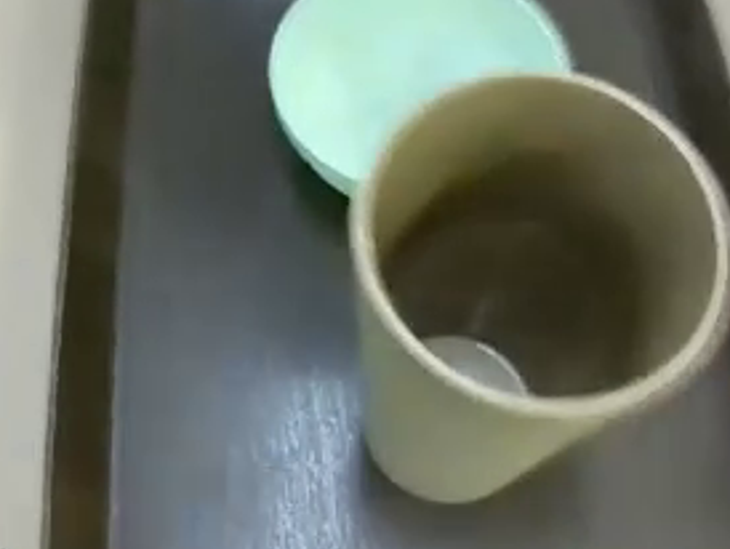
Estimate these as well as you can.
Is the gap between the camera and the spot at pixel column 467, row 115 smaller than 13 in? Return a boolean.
true

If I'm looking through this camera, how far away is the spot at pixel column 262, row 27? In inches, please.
17.2 in

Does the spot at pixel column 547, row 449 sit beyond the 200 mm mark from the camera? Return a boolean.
true

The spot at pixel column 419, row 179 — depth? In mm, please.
253 mm

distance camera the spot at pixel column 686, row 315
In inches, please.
8.7 in

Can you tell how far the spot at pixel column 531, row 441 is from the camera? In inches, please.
8.8 in

